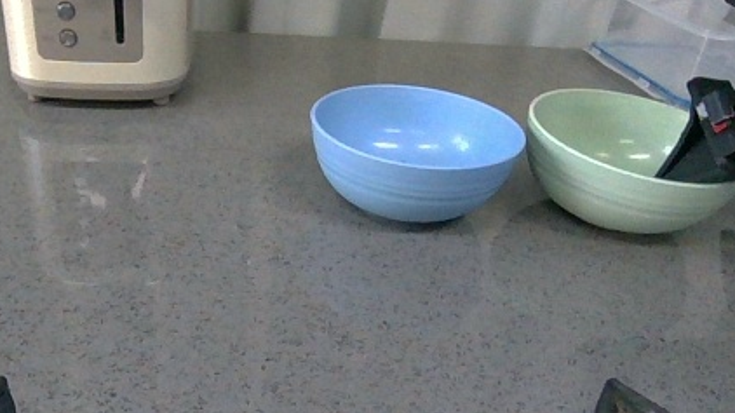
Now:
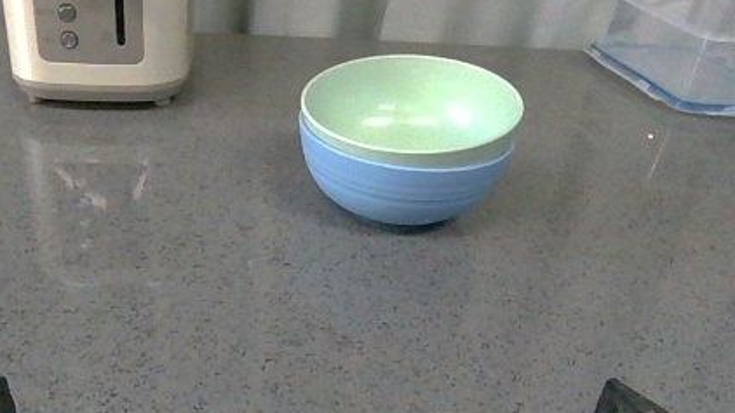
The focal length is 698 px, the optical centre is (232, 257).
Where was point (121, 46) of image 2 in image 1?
[120, 44]
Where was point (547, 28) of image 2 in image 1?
[548, 26]
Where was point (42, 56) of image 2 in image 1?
[41, 54]
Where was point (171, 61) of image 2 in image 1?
[170, 60]
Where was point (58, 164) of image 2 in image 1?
[57, 163]
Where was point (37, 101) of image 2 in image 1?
[36, 100]
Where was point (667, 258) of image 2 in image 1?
[668, 257]
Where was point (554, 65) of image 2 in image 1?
[554, 64]
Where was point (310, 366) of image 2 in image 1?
[311, 366]
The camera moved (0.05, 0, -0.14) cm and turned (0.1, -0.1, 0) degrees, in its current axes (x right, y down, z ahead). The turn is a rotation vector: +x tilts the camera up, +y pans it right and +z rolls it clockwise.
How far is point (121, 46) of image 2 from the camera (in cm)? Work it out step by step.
In image 1: (120, 44)
Lens distortion: small
Without the rotation = (120, 44) rotated by (-0.1, 0.1, 0) degrees = (121, 45)
Parallax in y = 45 − 46 = -1 px, too small to triangulate
Depth ≈ 55.2 cm
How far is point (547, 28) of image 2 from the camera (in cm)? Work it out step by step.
In image 1: (548, 26)
Lens distortion: small
Without the rotation = (548, 26) rotated by (-0.1, 0.1, 0) degrees = (549, 27)
Parallax in x = 549 − 547 = 2 px, too small to triangulate
Depth ≈ 78.3 cm
